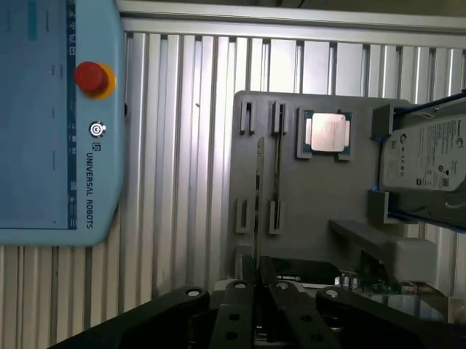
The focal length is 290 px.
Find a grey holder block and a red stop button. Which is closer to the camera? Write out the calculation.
Grey holder block: pixel (382, 114), depth: about 30.8 cm
Red stop button: pixel (91, 78), depth: about 27.2 cm
Depths: 27.2 < 30.8
Answer: red stop button
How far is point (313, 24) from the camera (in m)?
0.334
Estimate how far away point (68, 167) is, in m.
0.299
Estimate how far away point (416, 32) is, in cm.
33.7
